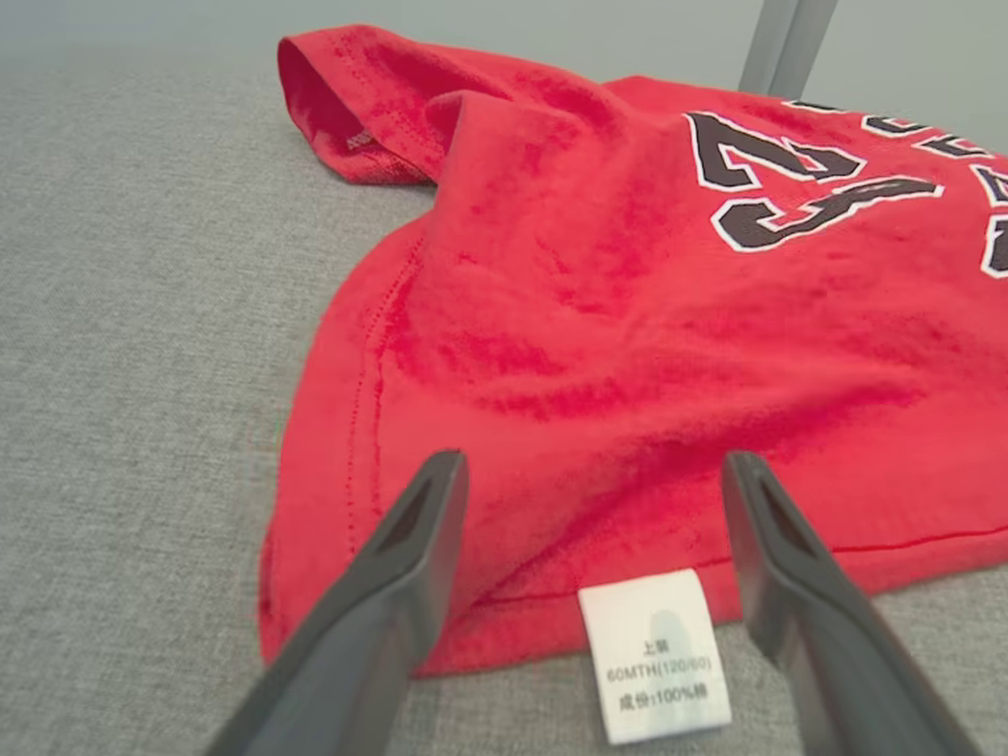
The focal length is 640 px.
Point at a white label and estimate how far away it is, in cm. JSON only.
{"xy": [654, 660], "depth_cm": 12.6}
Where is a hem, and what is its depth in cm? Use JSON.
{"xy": [523, 629], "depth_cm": 13.2}
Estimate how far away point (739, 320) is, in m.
0.183
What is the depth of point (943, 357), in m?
0.192
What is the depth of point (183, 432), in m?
0.153
